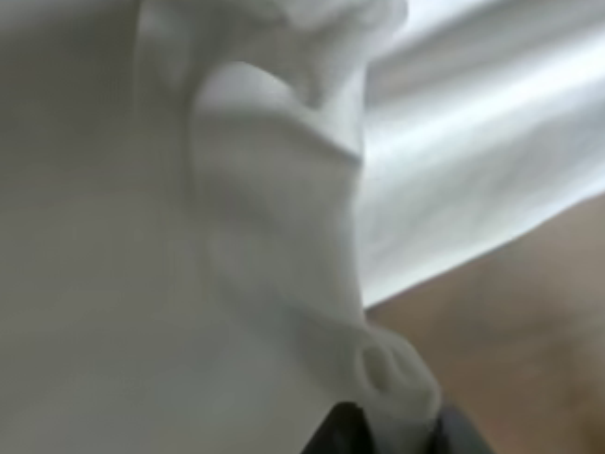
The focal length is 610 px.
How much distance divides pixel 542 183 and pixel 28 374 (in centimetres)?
17.0

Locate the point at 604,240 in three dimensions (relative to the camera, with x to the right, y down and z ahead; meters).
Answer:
(0.104, 0.005, 0.196)

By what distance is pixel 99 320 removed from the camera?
0.19 metres

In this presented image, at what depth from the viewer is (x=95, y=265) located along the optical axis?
0.18 m

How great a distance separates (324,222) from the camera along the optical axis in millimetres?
144

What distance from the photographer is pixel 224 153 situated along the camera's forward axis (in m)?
0.14

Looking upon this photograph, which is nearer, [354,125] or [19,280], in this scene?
[354,125]

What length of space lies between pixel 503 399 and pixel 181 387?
5.32 inches

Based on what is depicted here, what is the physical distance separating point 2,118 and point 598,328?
21.0 centimetres

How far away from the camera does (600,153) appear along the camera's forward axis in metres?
0.17

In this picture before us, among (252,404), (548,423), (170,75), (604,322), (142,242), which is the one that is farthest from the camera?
(548,423)

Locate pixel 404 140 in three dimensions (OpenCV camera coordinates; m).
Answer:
(0.028, -0.023, 0.161)

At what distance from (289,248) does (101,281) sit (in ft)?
0.21

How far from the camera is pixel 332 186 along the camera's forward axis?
144 millimetres

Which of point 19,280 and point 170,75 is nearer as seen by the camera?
point 170,75

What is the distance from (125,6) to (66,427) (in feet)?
0.50

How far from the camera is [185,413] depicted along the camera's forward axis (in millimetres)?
210

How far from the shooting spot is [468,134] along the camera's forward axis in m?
0.16

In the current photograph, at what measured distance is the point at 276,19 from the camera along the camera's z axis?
12.3cm

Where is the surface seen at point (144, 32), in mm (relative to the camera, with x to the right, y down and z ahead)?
(-33, -42, 135)

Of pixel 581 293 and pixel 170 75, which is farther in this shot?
pixel 581 293

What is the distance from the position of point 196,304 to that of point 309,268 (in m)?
0.05

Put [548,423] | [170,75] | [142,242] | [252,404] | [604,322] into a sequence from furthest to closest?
1. [548,423]
2. [604,322]
3. [252,404]
4. [142,242]
5. [170,75]
